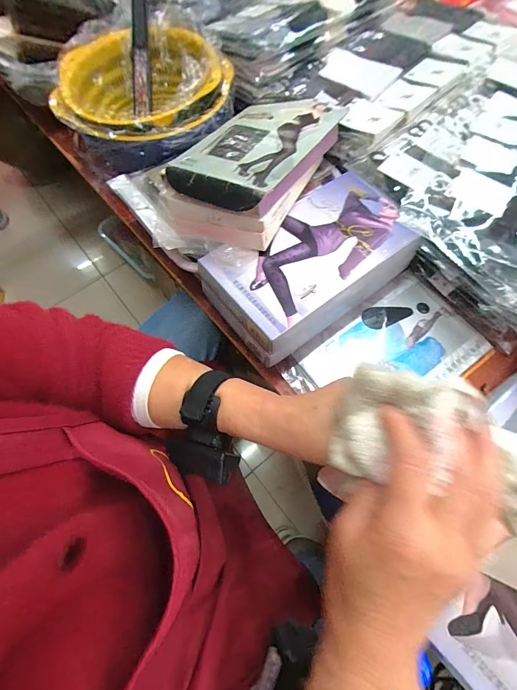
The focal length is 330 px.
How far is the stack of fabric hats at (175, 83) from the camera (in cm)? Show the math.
Opposite edges: (52, 91), (234, 77)
Real span ≈ 30.8 cm
Span in pixels = √((234 - 52)² + (91 - 77)²) = 183 px
Distance = focal length · real span / span in pixels = 330 · 30.8 / 183 = 55.5 cm
